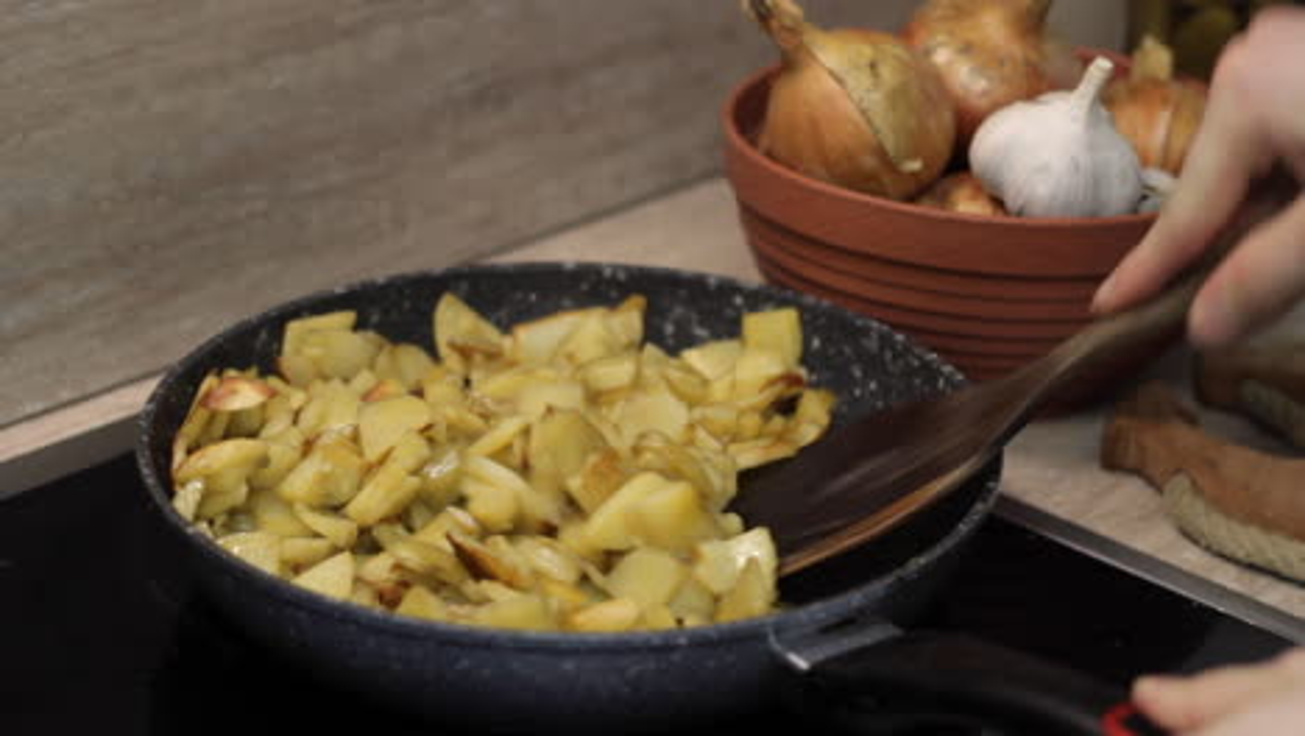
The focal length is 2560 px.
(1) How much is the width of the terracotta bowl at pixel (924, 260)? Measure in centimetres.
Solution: 16.8 centimetres
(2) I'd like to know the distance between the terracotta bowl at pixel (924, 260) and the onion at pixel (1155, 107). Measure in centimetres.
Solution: 12.0 centimetres
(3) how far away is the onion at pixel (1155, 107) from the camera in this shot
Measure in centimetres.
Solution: 96.9 centimetres
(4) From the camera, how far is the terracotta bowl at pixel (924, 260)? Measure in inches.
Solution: 36.3 inches
